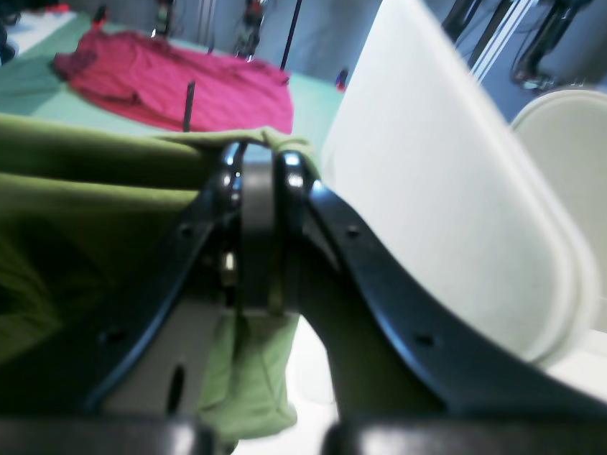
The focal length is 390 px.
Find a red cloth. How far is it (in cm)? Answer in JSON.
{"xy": [131, 72], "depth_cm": 115.9}
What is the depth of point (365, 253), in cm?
7.5
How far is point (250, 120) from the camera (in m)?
1.151
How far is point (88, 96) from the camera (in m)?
1.048
